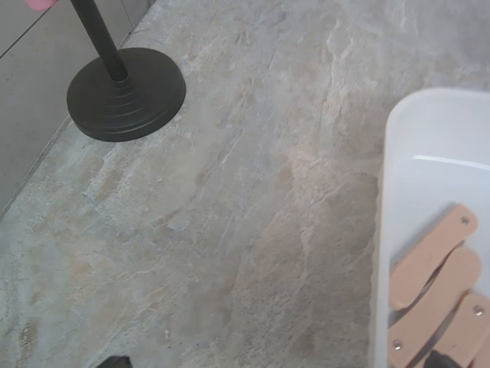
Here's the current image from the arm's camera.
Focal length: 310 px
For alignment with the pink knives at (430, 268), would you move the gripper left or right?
right
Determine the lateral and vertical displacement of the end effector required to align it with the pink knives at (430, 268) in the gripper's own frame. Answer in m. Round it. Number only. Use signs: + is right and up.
[0.11, -0.06]
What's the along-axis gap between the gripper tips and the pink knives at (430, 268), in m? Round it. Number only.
0.11
